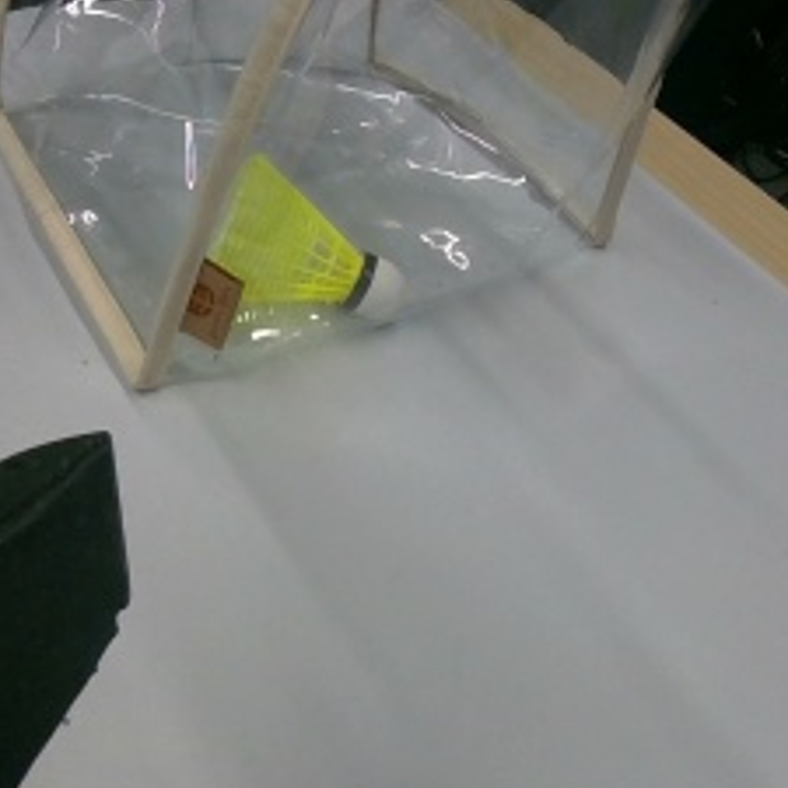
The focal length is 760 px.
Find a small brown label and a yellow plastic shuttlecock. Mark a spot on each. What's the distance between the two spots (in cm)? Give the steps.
Small brown label: pixel (215, 299), depth ≈ 27.5 cm
Yellow plastic shuttlecock: pixel (295, 264), depth ≈ 30.3 cm
Gap across the image ≈ 3.0 cm
Depth gap = 30.3 - 27.5 = 2.8 cm
Distance = sqrt(gap across the image^2 + depth gap^2) = sqrt(3.0^2 + 2.8^2) = 4.1 cm
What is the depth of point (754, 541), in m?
0.296
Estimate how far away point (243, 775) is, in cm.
21.7
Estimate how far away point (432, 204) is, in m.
0.395
